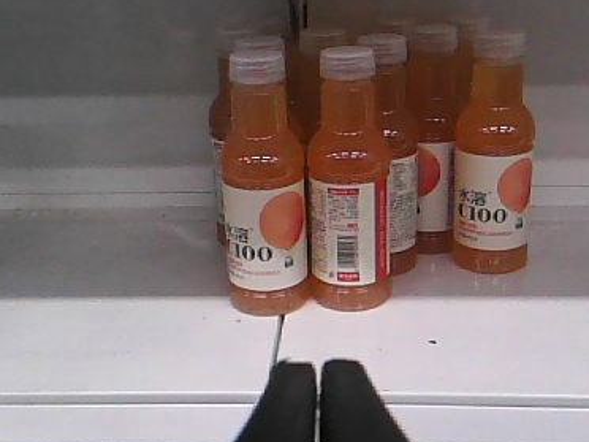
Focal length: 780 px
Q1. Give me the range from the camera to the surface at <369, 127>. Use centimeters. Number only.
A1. 56.8

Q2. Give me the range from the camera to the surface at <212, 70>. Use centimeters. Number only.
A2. 78.1

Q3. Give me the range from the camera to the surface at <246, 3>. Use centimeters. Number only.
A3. 75.7

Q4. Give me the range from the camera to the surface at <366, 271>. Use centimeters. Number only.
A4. 59.3

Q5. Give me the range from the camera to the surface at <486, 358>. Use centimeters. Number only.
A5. 53.5

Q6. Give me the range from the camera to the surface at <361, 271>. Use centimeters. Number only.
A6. 59.2

